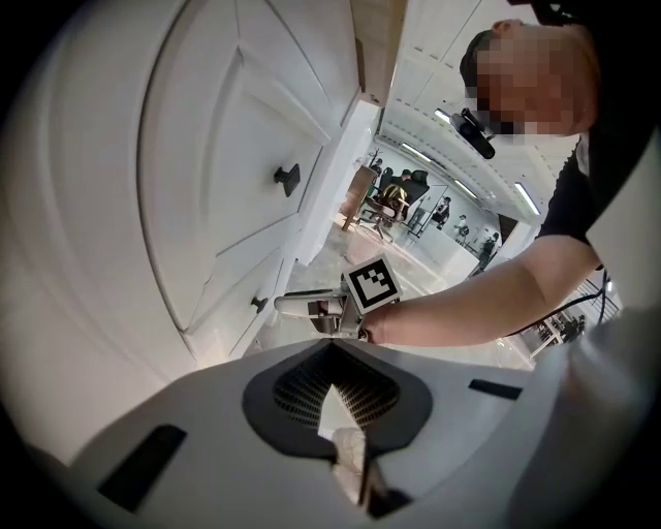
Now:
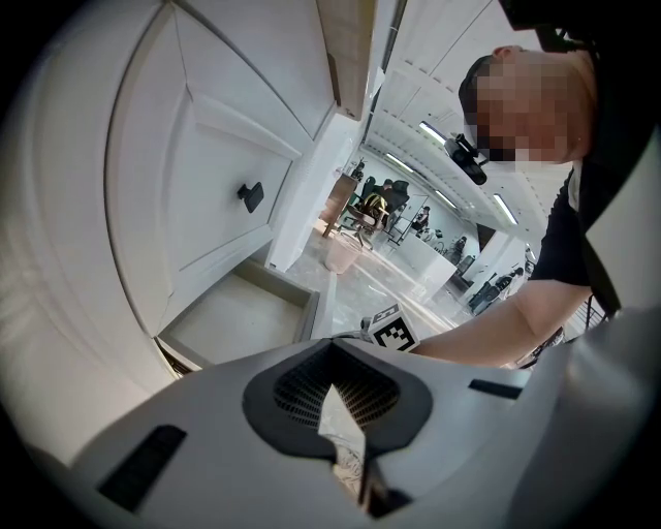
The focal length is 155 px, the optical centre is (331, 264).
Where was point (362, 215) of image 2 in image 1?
[381, 207]
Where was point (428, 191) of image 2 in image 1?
[447, 181]
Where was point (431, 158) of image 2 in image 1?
[448, 147]
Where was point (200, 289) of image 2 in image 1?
[235, 277]
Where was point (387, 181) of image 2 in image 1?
[405, 171]
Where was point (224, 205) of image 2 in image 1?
[261, 187]
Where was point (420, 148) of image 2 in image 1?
[437, 136]
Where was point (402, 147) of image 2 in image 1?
[418, 136]
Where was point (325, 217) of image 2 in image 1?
[345, 210]
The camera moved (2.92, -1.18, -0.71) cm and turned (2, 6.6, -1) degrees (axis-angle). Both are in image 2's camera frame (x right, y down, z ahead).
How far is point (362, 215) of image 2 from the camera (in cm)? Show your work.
Same point in image 1: (381, 207)
Lens distortion: small
Without the rotation = (381, 207) rotated by (-2, -6.6, 1) degrees = (362, 215)
Parallax in x = 362 - 362 = 0 px, too small to triangulate
Depth ~ 211.7 cm
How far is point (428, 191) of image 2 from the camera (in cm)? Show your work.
Same point in image 1: (447, 181)
Lens distortion: too large to triangulate
Depth ~ 539.0 cm
